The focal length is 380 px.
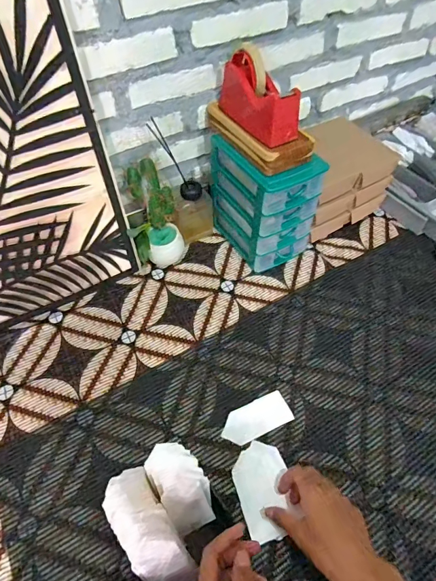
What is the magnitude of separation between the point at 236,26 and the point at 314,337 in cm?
53.9

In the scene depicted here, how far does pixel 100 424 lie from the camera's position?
1.911 ft

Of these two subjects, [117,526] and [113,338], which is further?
[113,338]

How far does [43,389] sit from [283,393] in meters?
0.39

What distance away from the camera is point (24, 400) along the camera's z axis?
60.5cm

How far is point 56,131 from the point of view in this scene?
0.55 m

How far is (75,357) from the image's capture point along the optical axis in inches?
25.75

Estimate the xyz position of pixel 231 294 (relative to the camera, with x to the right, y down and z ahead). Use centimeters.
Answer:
(2.6, 0.7, 73.4)

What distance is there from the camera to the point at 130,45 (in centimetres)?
56.1

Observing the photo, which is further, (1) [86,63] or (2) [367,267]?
(2) [367,267]

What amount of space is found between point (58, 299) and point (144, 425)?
0.988 ft

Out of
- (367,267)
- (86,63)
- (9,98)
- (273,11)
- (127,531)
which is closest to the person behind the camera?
(127,531)

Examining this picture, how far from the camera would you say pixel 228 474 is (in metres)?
0.53

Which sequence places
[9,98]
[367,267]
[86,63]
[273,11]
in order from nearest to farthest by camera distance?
1. [9,98]
2. [86,63]
3. [273,11]
4. [367,267]

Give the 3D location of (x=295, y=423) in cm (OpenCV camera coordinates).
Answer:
(12.0, 20.5, 58.0)

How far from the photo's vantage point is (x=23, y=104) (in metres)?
0.50

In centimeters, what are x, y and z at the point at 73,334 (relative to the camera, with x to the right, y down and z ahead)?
(-26.2, 8.0, 68.0)

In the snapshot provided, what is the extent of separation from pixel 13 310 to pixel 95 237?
19.8 cm

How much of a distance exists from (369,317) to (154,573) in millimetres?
525

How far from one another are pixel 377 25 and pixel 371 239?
0.44 meters

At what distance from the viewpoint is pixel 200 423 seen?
582 mm

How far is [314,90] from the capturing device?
0.81 meters
